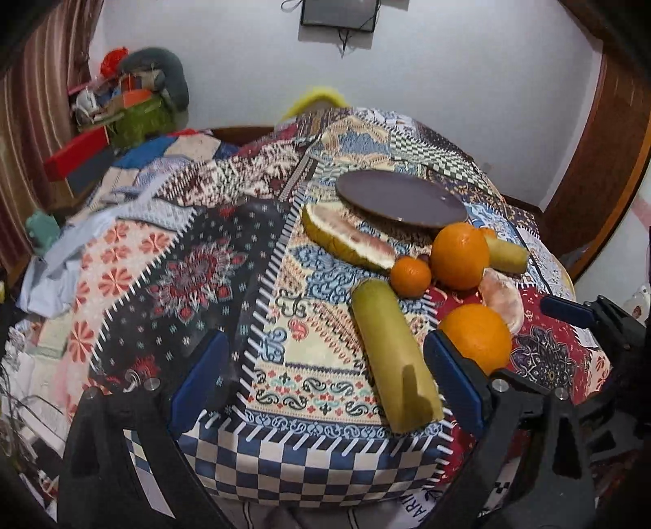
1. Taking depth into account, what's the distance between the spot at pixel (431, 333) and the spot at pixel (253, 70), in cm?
159.4cm
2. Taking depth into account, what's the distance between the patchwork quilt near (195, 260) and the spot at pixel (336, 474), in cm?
21.7cm
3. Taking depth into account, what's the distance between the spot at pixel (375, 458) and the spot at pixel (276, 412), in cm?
7.0cm
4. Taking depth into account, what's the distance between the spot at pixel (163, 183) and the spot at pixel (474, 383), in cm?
42.5cm
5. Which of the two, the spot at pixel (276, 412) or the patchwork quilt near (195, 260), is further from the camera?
the patchwork quilt near (195, 260)
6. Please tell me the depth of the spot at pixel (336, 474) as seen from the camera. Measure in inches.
4.5in
